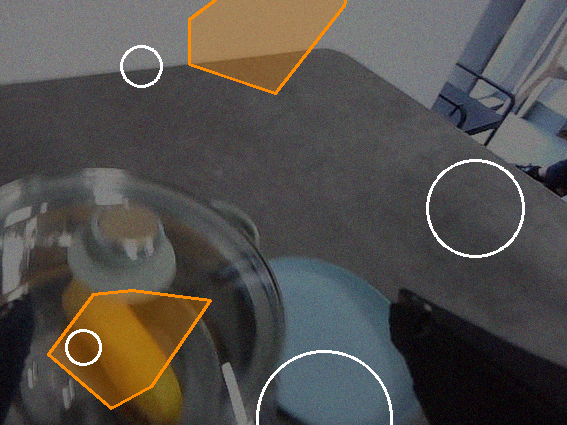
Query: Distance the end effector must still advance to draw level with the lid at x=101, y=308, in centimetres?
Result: Something like 24.1 centimeters.
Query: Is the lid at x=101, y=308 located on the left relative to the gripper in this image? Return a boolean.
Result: True
